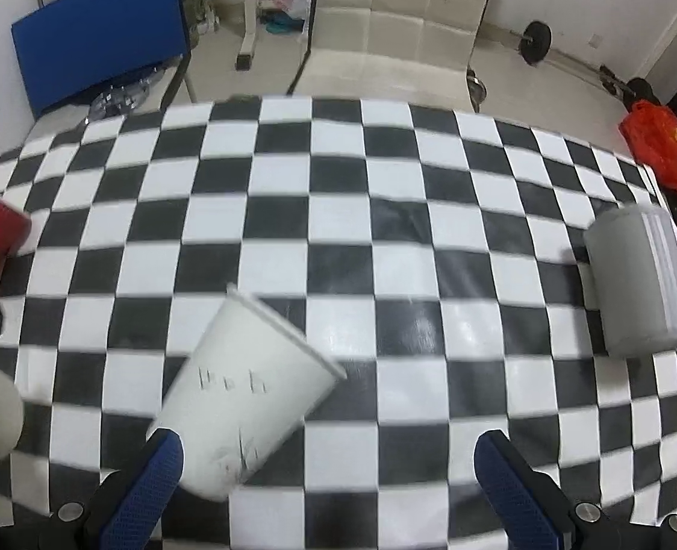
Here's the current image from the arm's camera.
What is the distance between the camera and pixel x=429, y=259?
25.2 cm.

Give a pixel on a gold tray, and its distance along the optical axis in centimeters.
I don't see any gold tray in this image.

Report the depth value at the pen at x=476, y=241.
I don't see any pen in this image.

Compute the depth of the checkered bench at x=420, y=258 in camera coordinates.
25.2 cm.

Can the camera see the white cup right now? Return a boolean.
True

